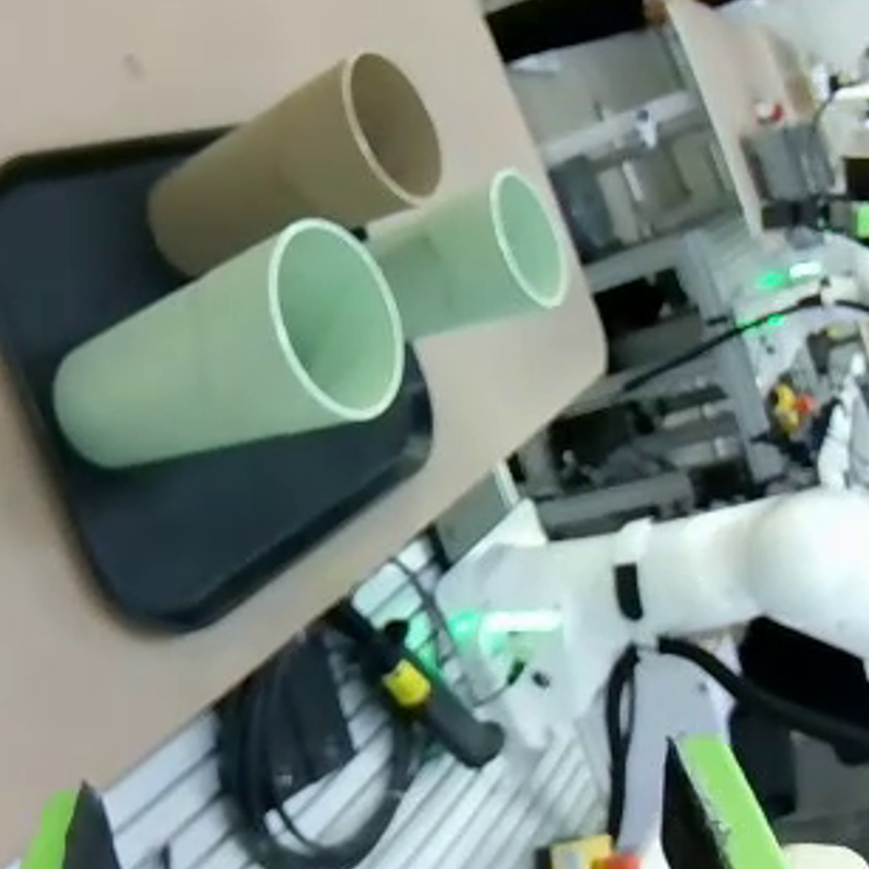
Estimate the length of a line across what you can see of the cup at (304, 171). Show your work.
Real size ≈ 17.0 cm
Opposite edges: (157, 245), (425, 111)
Size in pixels = √((425 - 157)² + (245 - 111)²) = 300 px
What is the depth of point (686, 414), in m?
2.634
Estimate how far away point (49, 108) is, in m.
0.545
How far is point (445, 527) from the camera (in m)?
1.059
